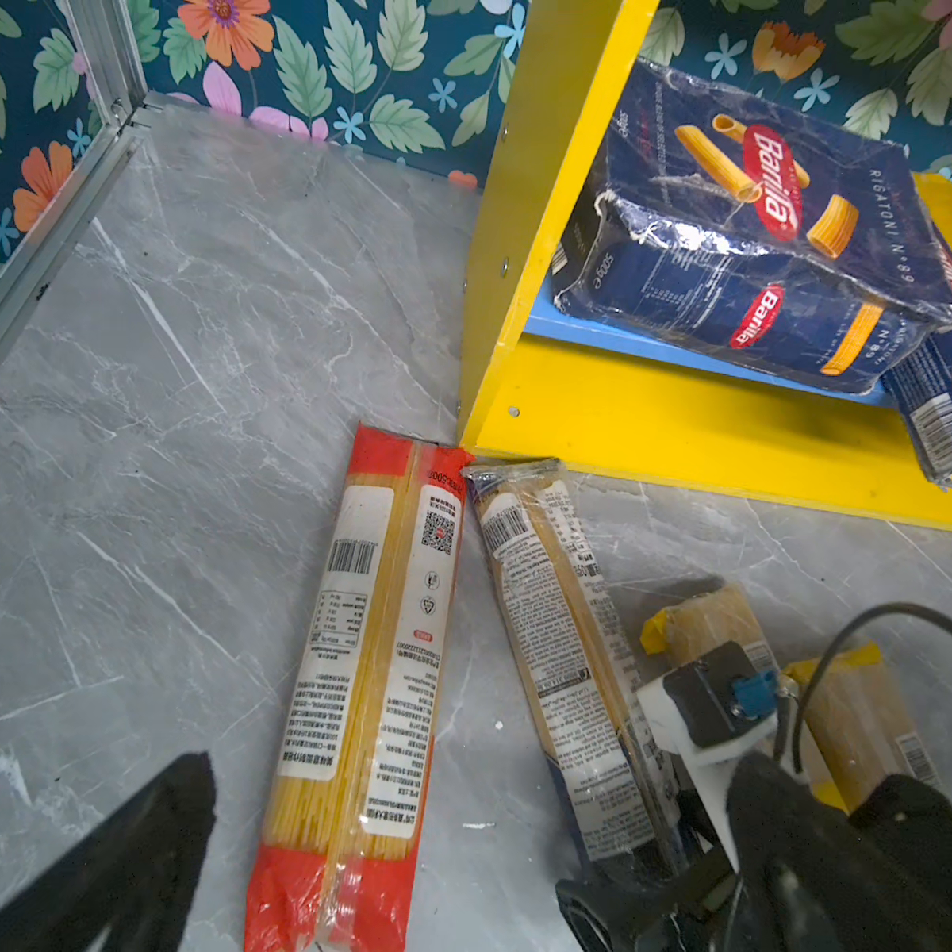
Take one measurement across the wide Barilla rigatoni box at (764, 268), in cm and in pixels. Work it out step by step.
Physical size ≈ 15.7 cm
Edges: (735, 364), (810, 118)
Apparent size = √((810 − 735)² + (364 − 118)²) = 257 px
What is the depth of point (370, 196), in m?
0.521
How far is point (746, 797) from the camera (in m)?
0.089
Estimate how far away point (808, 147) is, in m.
0.311
